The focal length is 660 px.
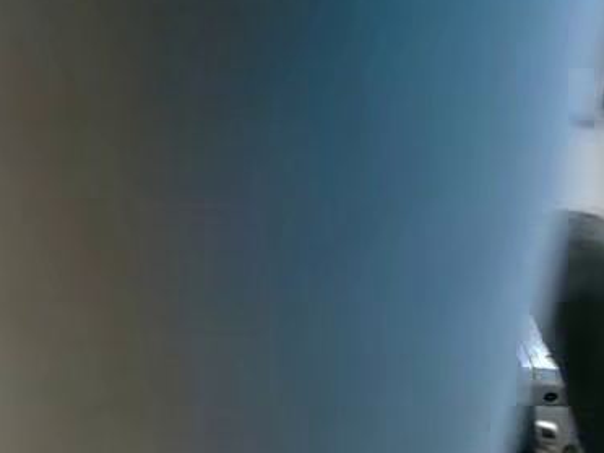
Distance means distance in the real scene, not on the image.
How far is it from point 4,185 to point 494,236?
42 millimetres

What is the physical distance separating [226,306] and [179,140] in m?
0.015

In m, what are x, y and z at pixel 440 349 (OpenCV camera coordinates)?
(0.013, 0.012, 0.064)

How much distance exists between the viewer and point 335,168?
0.167 feet

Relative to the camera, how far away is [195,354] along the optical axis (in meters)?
0.059

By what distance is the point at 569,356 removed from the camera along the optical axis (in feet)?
0.265

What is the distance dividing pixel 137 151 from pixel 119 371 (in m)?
0.021

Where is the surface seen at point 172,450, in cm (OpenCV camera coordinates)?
(-1.2, 2.1, 6.4)

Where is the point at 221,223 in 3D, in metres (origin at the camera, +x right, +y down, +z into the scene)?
(-0.006, 0.000, 0.052)

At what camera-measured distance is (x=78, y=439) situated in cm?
6.4

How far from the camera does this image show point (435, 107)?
0.165ft

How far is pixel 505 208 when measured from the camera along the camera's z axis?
5.9 cm

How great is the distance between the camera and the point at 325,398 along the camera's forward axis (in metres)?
0.063

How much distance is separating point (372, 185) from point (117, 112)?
0.066 feet

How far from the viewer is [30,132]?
50 millimetres

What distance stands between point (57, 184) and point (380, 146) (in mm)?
25

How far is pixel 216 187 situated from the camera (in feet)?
0.166
